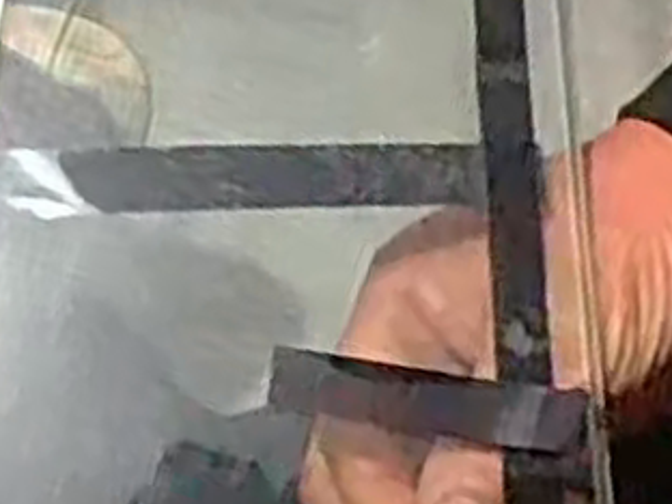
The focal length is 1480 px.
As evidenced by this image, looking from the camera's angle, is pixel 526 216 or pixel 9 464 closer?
pixel 9 464

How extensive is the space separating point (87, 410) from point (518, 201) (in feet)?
0.367

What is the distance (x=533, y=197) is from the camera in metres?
0.355

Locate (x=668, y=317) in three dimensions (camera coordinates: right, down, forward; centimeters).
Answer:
(7.8, 1.5, 35.6)

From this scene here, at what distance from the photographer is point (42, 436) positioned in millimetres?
324

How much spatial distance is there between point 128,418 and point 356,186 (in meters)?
0.075

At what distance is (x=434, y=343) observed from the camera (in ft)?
1.201

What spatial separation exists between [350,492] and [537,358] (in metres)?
0.054

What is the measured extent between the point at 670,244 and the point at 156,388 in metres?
0.126

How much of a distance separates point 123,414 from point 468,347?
3.47 inches

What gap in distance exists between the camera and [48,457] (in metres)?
0.323

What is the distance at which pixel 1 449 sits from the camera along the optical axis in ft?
1.052

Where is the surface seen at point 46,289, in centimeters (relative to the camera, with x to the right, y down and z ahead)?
(-6.5, 0.9, 33.3)

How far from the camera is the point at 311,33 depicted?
1.145 metres

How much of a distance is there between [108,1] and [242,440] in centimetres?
82.9

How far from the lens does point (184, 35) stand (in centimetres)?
112.6

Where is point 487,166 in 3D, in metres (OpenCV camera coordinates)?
(0.036, -0.020, 0.356)

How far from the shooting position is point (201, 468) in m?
0.330

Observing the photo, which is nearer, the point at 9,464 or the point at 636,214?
the point at 9,464

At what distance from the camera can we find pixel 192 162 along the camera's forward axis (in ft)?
1.125
